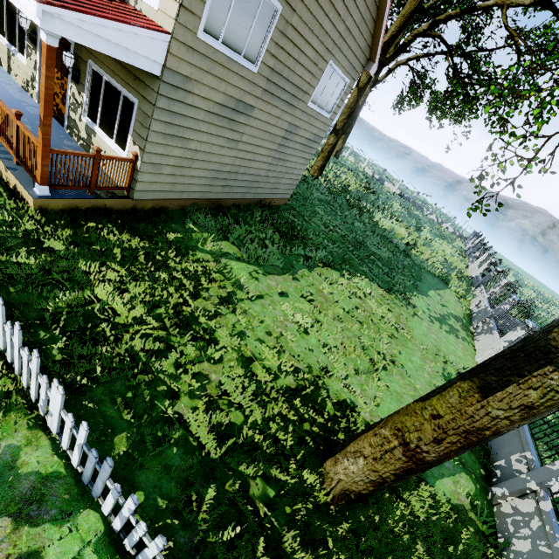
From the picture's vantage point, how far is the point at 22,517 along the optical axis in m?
2.75

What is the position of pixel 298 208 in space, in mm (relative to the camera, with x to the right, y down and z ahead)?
(965, -3657, 14359)

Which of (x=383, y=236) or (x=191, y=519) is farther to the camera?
(x=383, y=236)

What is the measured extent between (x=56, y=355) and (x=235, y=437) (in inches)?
111

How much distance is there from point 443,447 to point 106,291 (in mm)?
5595

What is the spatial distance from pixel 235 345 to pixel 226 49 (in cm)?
642

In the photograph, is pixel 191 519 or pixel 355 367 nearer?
pixel 191 519

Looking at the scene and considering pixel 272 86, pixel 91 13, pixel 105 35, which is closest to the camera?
pixel 91 13

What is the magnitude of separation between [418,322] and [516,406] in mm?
8872

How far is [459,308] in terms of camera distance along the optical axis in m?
15.6

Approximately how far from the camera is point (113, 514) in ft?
10.0

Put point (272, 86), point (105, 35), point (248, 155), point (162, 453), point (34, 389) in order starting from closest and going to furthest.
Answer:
point (34, 389) < point (162, 453) < point (105, 35) < point (272, 86) < point (248, 155)

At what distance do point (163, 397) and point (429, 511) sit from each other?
5.01 metres

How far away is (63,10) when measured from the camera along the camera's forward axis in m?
3.98

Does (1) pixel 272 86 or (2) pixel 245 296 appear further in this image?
(1) pixel 272 86

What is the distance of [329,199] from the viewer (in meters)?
19.0

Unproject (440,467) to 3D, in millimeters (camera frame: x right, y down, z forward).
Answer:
(3473, 4056, 6023)

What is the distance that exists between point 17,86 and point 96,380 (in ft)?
32.7

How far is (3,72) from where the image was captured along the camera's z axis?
8.55 m

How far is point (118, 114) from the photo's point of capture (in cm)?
653

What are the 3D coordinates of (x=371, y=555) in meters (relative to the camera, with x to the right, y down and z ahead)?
(1.32, 3.95, 4.00)

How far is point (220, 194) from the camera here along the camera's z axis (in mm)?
9445

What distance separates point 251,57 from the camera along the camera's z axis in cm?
679
